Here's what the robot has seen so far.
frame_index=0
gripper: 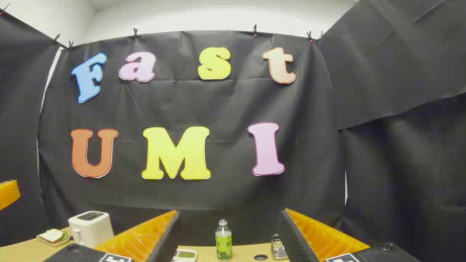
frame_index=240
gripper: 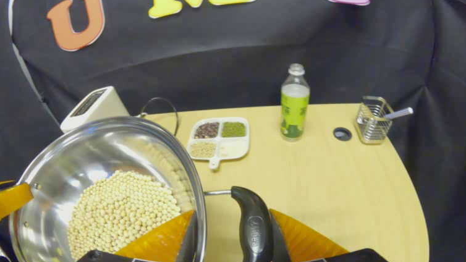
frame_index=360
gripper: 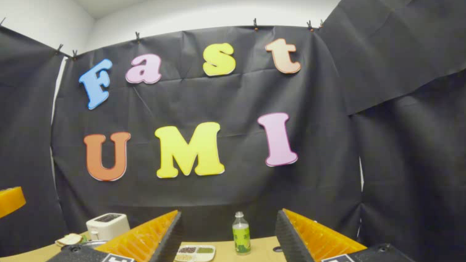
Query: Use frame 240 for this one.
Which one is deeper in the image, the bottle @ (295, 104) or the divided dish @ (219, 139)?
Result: divided dish
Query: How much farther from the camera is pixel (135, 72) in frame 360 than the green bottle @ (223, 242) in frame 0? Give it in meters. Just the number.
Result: 0.485
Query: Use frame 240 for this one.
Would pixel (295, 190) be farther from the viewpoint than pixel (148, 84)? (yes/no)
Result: no
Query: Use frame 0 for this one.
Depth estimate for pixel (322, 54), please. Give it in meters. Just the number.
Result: 1.209
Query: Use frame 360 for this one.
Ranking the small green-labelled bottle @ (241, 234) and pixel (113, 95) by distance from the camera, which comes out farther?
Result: pixel (113, 95)
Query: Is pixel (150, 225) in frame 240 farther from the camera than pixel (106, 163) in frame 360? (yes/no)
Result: no
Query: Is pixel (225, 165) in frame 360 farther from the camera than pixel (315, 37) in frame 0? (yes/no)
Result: no
